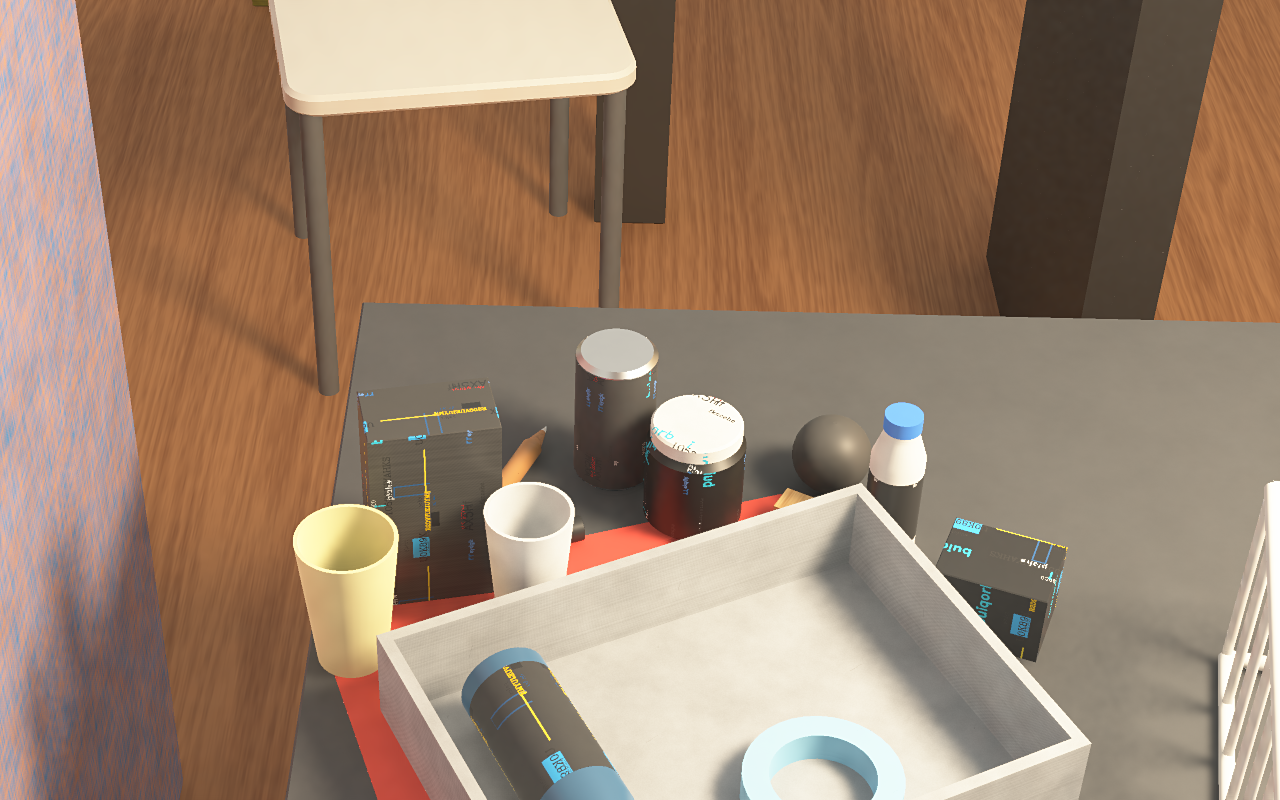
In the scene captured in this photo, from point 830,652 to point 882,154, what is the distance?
192.4cm

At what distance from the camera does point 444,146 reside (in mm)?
3452

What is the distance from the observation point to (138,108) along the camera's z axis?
11.518 feet

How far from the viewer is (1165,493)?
71.73 inches

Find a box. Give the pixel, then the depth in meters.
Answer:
(433, 481), 1.618 meters

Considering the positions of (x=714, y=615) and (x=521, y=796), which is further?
(x=714, y=615)

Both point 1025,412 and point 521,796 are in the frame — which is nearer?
point 521,796

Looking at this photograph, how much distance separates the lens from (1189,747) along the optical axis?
1597 millimetres

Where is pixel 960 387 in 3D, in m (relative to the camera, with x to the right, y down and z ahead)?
(0.280, -0.011, 1.926)

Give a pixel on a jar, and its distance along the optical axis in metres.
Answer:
[694,466], 1.705 metres

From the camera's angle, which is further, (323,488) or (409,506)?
(323,488)

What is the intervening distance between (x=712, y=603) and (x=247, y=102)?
2.071 m

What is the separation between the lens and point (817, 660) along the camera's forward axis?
1.650m

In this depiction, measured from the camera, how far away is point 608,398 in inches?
68.40

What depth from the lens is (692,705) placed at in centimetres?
160.9

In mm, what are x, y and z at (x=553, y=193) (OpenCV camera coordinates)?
(-129, -308, 3282)

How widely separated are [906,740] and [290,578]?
1.238 meters

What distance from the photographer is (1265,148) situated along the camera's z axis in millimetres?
3530

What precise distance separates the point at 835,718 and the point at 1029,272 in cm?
147.1
